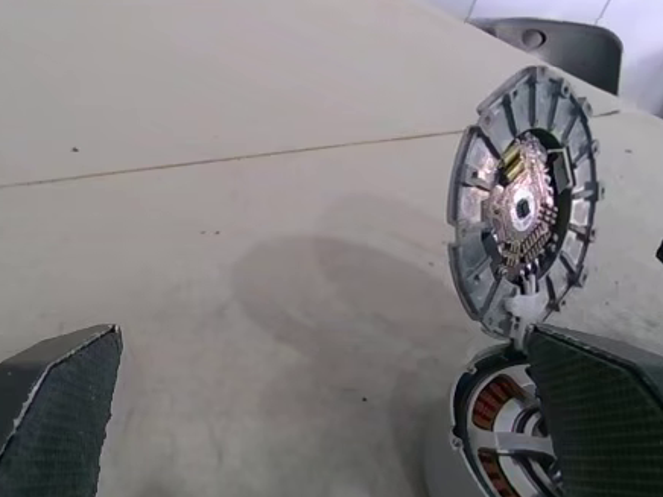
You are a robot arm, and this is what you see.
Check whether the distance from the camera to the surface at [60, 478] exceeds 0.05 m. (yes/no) yes
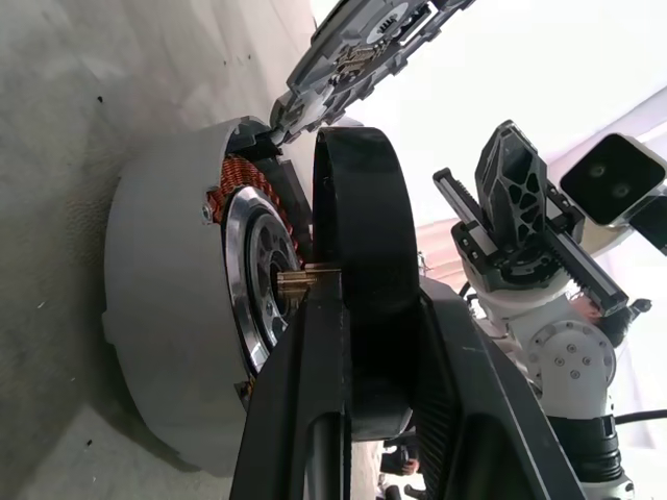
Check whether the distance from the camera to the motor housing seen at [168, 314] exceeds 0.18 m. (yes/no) no
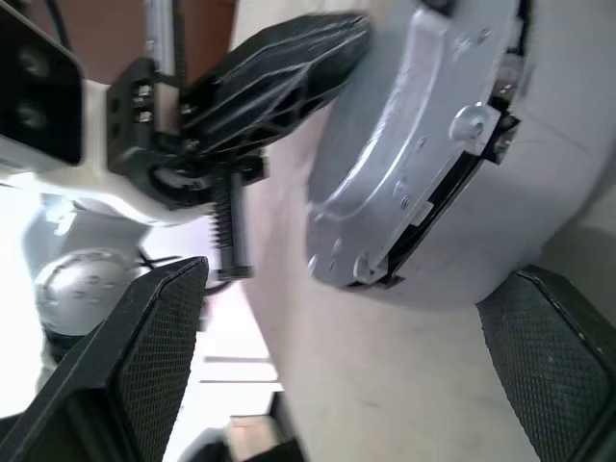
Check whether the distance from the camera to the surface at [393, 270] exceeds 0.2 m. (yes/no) no
